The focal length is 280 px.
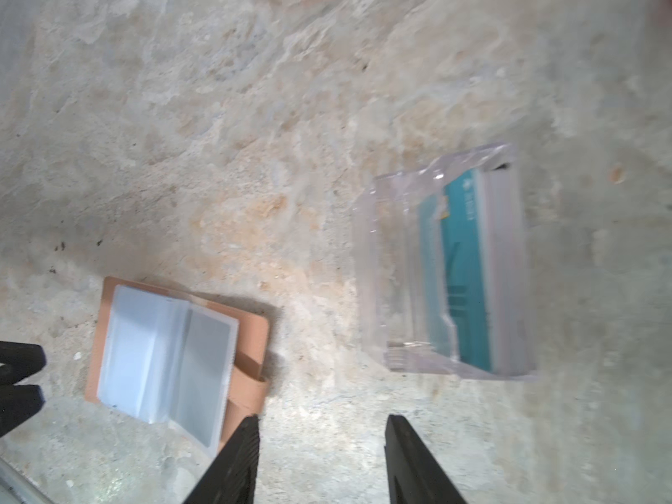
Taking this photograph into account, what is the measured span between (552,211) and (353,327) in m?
0.15

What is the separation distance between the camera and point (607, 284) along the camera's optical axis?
0.18 meters

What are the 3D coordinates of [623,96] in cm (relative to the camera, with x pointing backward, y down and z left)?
(-19.2, -9.1, -18.0)

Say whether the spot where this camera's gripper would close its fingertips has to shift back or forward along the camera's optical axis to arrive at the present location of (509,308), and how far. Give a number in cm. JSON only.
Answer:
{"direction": "forward", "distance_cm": 3.5}

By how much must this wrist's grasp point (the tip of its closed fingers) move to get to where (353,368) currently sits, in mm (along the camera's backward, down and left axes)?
(-115, 25, -17)

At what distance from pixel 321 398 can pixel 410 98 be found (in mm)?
220

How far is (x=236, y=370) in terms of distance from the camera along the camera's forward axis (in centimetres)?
21.0

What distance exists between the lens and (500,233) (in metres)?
0.13

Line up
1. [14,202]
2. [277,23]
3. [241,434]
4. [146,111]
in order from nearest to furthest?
[241,434]
[277,23]
[146,111]
[14,202]

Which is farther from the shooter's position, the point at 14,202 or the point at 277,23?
the point at 14,202

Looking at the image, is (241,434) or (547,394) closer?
(241,434)

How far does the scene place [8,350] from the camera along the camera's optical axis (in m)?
0.15

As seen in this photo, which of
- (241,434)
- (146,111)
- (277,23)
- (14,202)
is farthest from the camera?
(14,202)

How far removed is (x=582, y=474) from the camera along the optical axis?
175 mm

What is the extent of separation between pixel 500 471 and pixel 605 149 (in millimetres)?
204

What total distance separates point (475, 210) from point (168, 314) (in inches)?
9.15

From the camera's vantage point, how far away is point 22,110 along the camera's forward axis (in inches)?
11.99

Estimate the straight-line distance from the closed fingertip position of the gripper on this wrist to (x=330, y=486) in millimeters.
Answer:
153

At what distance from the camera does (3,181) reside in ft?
0.98

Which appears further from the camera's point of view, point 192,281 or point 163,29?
point 163,29

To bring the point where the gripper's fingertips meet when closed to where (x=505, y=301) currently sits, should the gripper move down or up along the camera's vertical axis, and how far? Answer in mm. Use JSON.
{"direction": "up", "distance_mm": 35}

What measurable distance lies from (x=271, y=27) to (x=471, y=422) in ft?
1.07

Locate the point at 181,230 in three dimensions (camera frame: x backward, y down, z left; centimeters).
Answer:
(-24.8, -1.7, 13.9)

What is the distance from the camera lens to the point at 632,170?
7.33 inches

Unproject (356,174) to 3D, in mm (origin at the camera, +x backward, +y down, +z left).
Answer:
(-221, -55, -15)

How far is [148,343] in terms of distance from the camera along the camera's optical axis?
0.22m

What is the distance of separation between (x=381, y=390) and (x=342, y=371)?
30 mm
